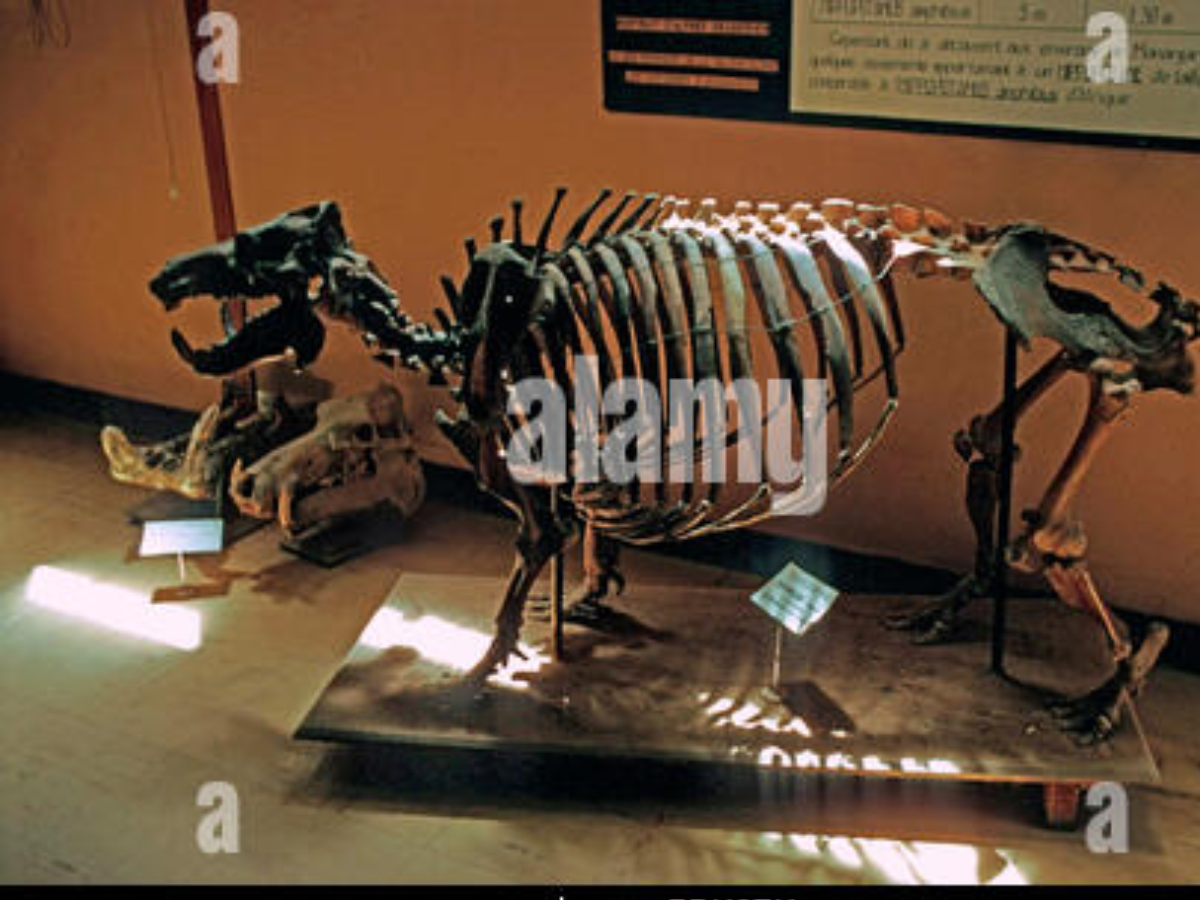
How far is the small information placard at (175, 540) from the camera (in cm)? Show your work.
Edge pixels: (140, 540), (224, 535)
True span ≈ 30.4 cm
Span in the image = sqrt((224 - 140)^2 + (540 - 535)^2) = 84 px
Focal length ≈ 1420 px
Depth = focal length * true span / span in the image = 1420 * 30.4 / 84 = 513.9 cm
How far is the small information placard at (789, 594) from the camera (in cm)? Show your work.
Edge pixels: (770, 577), (821, 620)
True span ≈ 19.9 cm
Span in the image = sqrt((821 - 770)^2 + (620 - 577)^2) = 67 px
Depth = focal length * true span / span in the image = 1420 * 19.9 / 67 = 421.8 cm
